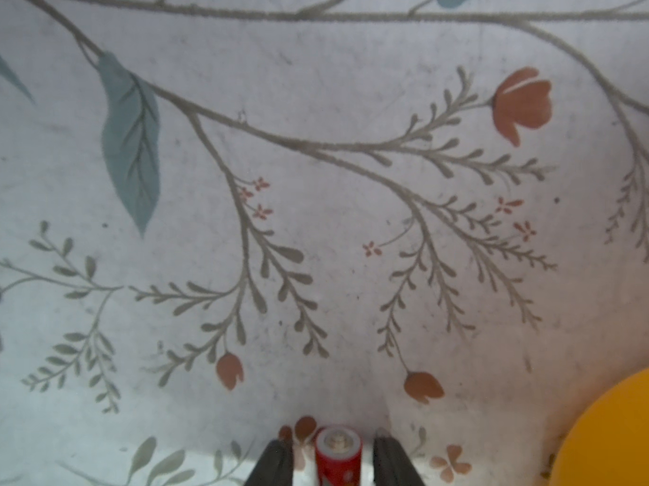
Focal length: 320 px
My hand camera: how far up or down to the red battery located at <339, 445> from my aim? -> Nudge it 6 mm up.
